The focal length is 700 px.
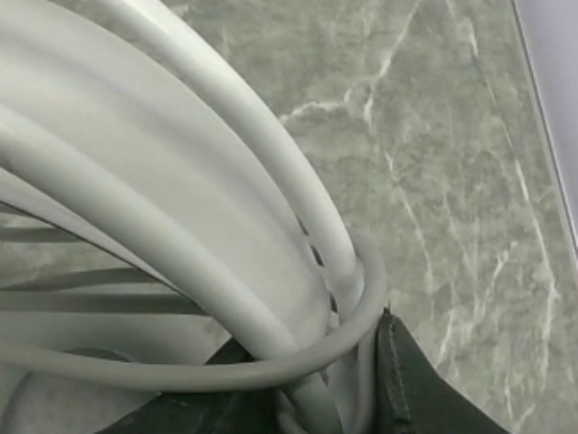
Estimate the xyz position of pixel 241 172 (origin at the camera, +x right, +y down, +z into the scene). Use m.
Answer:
(-0.008, -0.007, 0.118)

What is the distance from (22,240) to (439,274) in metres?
0.231

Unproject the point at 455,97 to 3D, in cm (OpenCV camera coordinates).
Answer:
(11.3, -8.0, 46.8)

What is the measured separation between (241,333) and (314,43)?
320 millimetres

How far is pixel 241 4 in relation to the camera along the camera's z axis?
378mm

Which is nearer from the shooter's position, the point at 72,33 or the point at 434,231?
the point at 72,33

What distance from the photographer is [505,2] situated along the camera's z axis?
55.2 centimetres

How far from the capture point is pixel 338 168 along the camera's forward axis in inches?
15.00

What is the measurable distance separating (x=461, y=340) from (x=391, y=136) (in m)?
0.126

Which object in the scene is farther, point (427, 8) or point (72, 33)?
point (427, 8)

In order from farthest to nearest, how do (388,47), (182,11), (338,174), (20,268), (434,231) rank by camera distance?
(388,47)
(434,231)
(338,174)
(182,11)
(20,268)

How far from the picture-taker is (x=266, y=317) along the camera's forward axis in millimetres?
107

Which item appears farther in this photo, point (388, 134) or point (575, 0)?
point (575, 0)

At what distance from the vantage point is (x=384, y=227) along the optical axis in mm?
387

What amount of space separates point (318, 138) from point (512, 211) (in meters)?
0.166

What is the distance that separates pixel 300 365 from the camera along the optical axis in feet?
0.356

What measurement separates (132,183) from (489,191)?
386 millimetres

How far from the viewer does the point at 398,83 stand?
1.431 ft

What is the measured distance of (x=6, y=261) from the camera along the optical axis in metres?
0.264

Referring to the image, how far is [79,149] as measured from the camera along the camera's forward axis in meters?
0.103

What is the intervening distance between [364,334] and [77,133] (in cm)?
5.5

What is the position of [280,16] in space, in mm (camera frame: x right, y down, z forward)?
(-4, -109, 392)

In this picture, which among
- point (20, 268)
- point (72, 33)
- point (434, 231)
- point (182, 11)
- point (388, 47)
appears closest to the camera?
point (72, 33)
